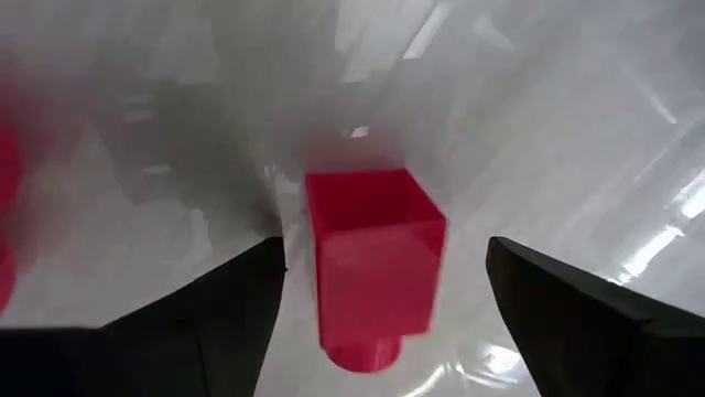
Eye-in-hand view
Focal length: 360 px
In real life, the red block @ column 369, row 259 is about 6.1cm long.
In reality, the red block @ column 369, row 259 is 3.2cm wide.
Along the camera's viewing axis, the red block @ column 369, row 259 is 8.7cm out.
